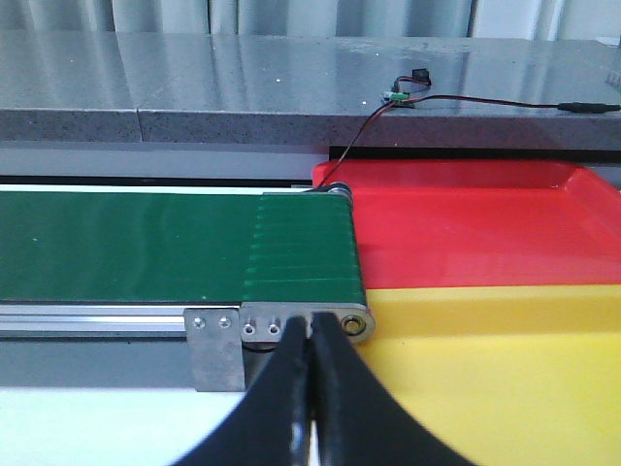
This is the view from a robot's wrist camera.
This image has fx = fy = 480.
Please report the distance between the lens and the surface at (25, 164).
59 centimetres
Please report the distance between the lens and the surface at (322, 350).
9 centimetres
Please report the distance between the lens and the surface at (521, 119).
54 centimetres
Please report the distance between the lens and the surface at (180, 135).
56 centimetres
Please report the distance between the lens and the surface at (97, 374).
33 centimetres
